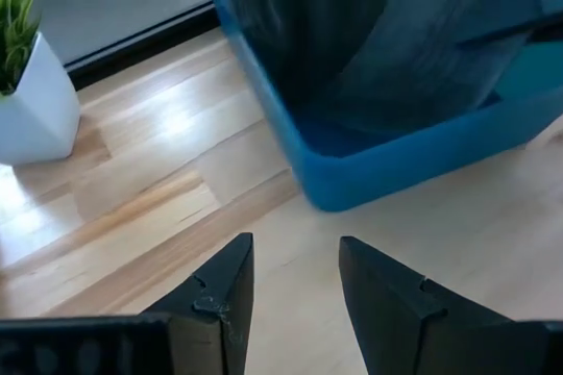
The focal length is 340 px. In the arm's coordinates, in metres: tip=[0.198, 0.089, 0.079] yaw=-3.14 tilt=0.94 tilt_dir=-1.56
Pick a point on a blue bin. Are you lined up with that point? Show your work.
Blue bin: at (367, 165)
Spot straight below the gripper: (291, 318)
Error right in the picture ≈ 0.037 m
Error up in the picture ≈ 0.059 m
Picture right, in the arm's axes = (cos(yaw), sin(yaw)) = (cos(-3.14), sin(-3.14)) = (-1.000, -0.002)
Picture up, in the arm's axes = (-sin(yaw), cos(yaw)) = (0.002, -1.000)
Move = error right × picture right + error up × picture up = 0.037 × (-1.000, -0.002) + 0.059 × (0.002, -1.000) = (-0.037, -0.059) m
New position = tip + move = (0.198, 0.089) + (-0.037, -0.059) = (0.161, 0.030) m
Length of the move = √((-0.037)² + (-0.059)²) = 0.070 m
Lined up (within 0.02 m)? 0.070 ≥ 0.02, so no
